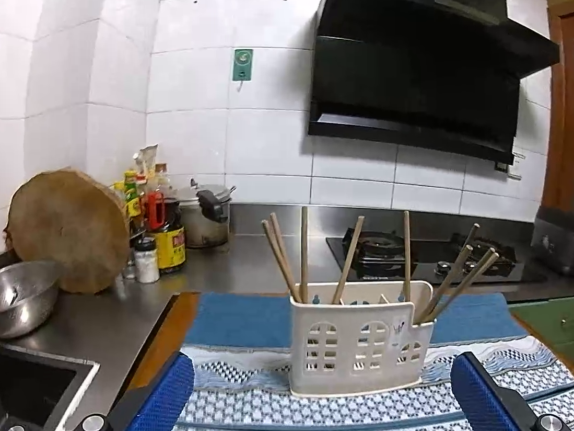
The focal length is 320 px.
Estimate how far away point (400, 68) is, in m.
1.001
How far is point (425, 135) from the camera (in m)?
1.130
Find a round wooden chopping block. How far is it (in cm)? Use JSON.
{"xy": [64, 217], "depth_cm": 56.6}
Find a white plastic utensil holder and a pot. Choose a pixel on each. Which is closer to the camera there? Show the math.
White plastic utensil holder: at (363, 344), depth ~ 39.1 cm
Pot: at (203, 205), depth ~ 89.9 cm
Depths: 39.1 < 89.9
Closer: white plastic utensil holder
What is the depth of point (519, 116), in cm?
119.6
